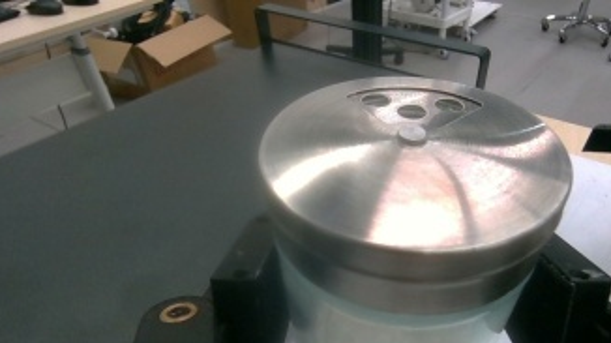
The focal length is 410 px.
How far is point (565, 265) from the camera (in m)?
0.07
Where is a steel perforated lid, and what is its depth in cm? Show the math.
Pixel: (418, 173)
Endpoints: (268, 194), (566, 194)
Apparent size = 566 - 268 = 298 px
True size ≈ 3.6 cm
Distance from the camera = focal length · true size / apparent size = 410 · 3.6 / 298 = 5.0 cm
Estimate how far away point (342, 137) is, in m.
0.06
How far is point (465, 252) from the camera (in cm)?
4.3
